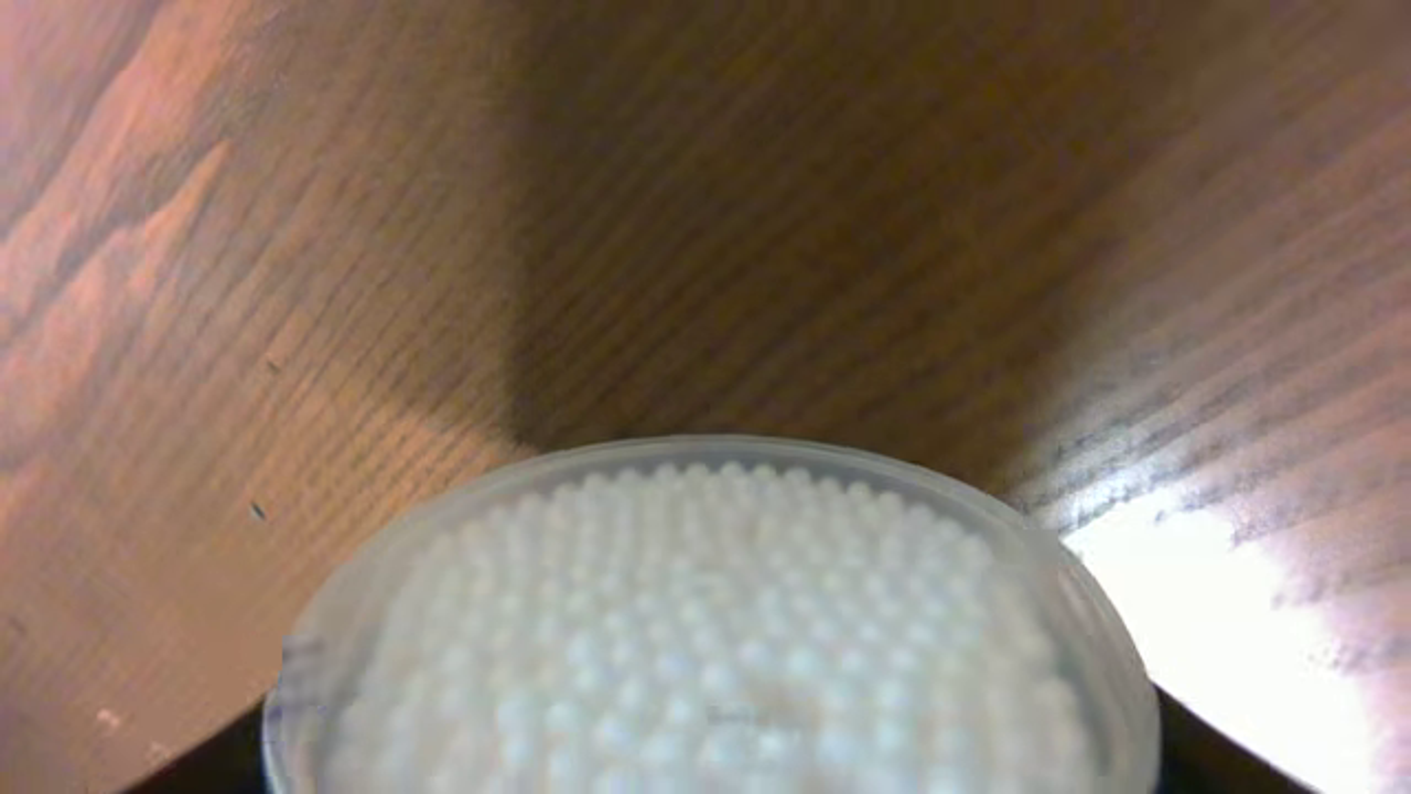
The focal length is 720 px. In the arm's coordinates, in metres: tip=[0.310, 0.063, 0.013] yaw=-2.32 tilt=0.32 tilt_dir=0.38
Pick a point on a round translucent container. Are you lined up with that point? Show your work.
Round translucent container: pixel (845, 464)
Going straight down, the gripper lands at: (744, 561)
Gap right in the image ≈ 0.016 m
Gap up in the image ≈ 0.021 m
Image right, in the arm's axes = (cos(yaw), sin(yaw)) = (cos(-2.32), sin(-2.32)) = (-0.681, -0.732)
Image up, in the arm's axes = (-sin(yaw), cos(yaw)) = (0.732, -0.681)
Move = gap right × image right + gap up × image up = 0.016 × (-0.681, -0.732) + 0.021 × (0.732, -0.681) = (0.004, -0.026) m
Target = tip + move = (0.310, 0.063) + (0.004, -0.026) = (0.314, 0.037) m
Distance to move = √(0.004² + (-0.026)²) = 0.026 m
Lined up (within 0.02 m)? 0.026 ≥ 0.02, so no
